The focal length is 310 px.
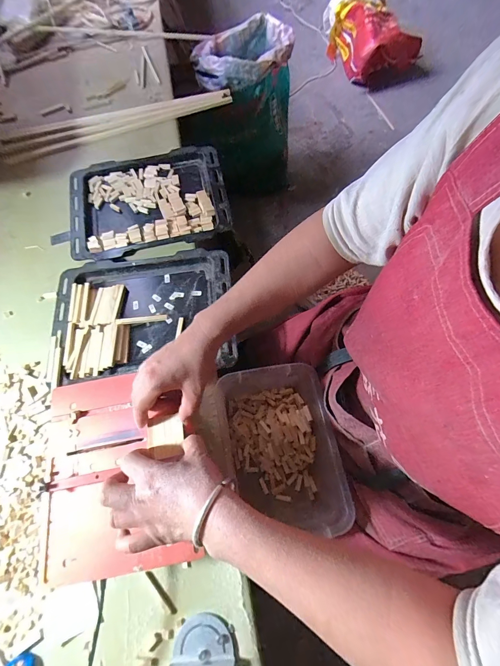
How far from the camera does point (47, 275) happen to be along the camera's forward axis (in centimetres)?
66.9

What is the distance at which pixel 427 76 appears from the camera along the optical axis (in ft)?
6.322

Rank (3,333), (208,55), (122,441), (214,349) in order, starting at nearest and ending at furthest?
1. (214,349)
2. (122,441)
3. (3,333)
4. (208,55)

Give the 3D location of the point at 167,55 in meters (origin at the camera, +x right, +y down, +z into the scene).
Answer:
(-0.280, -0.944, 1.045)

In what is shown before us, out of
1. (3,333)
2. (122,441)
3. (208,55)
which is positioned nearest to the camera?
(122,441)

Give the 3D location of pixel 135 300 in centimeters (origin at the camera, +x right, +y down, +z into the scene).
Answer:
(-23.1, -6.6, 62.3)

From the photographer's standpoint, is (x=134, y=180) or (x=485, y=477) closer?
(x=485, y=477)

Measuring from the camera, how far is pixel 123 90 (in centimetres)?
84.3

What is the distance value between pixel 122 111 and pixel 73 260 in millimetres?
455

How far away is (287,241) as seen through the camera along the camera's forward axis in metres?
0.381

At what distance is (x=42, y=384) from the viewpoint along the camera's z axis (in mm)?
565

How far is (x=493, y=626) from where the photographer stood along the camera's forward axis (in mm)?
194

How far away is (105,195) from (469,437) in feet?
2.620

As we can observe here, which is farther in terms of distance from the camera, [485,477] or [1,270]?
[1,270]

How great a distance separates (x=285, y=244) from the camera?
38.0 centimetres

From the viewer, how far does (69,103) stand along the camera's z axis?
0.841 m

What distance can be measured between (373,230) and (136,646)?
624mm

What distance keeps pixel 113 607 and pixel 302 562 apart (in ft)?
1.215

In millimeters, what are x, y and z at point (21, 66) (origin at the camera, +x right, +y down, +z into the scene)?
(-731, -855, 987)

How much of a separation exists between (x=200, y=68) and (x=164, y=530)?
137.0cm

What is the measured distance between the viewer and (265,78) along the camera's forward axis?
111.2cm

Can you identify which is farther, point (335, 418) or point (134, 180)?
point (134, 180)

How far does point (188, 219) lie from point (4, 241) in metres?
0.423
